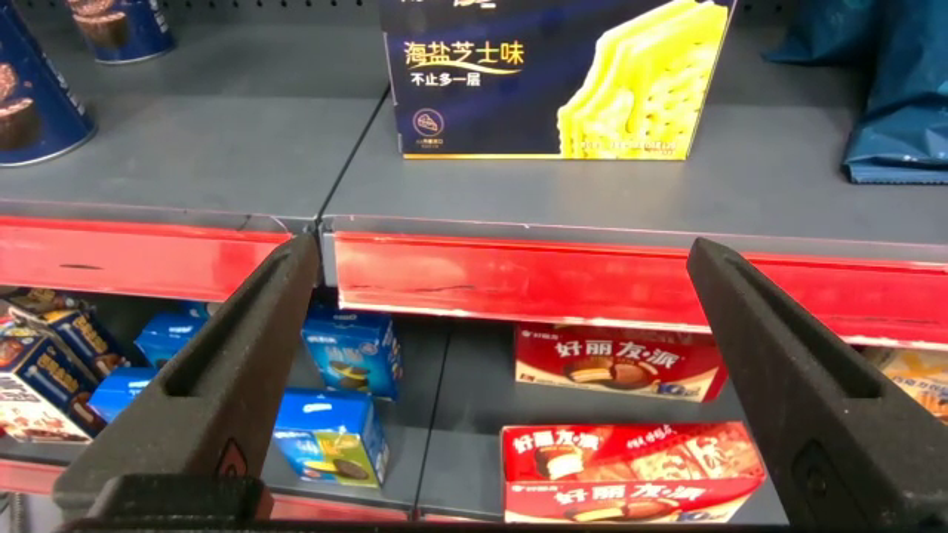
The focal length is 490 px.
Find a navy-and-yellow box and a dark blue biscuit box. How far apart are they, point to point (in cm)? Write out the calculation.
Navy-and-yellow box: at (535, 79), depth ≈ 27.7 cm
Dark blue biscuit box: at (328, 430), depth ≈ 50.6 cm
Offset in the image plane ≈ 33.7 cm
Depth offset = 50.6 - 27.7 = 22.9 cm
Distance = √(offset in the image plane² + depth offset²) = √(33.7² + 22.9²) = 40.7 cm
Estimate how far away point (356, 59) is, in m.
0.404
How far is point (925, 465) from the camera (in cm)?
6.5
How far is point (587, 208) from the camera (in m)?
0.268
